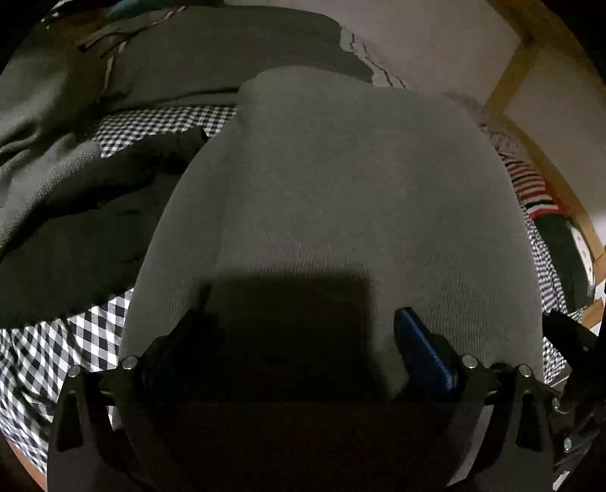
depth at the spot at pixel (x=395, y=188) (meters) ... 0.146
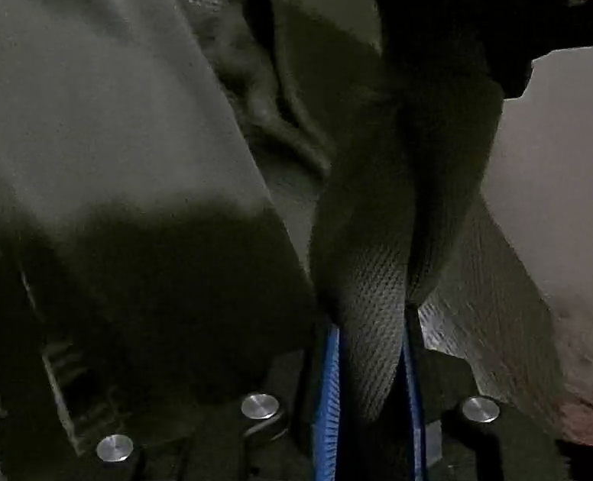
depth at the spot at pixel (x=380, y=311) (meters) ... 0.108
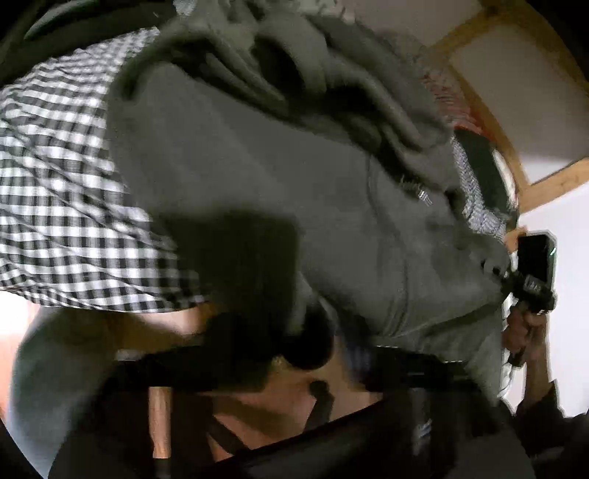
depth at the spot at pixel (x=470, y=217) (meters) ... 0.392
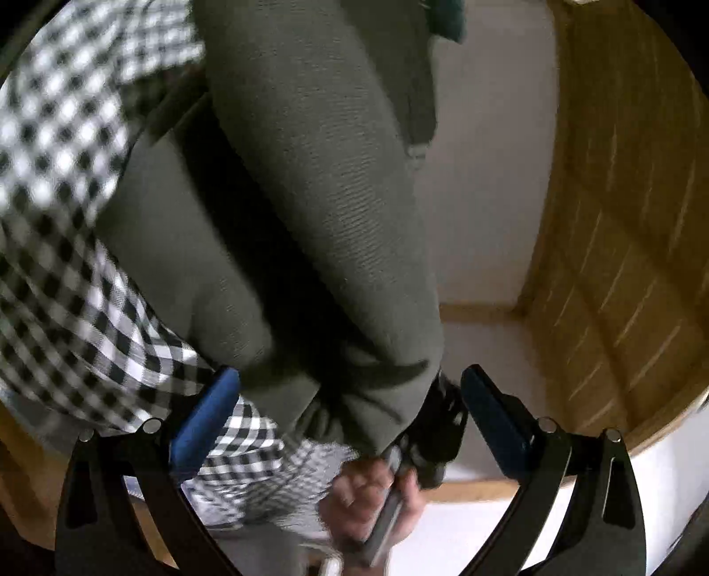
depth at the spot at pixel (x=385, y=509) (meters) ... 0.196
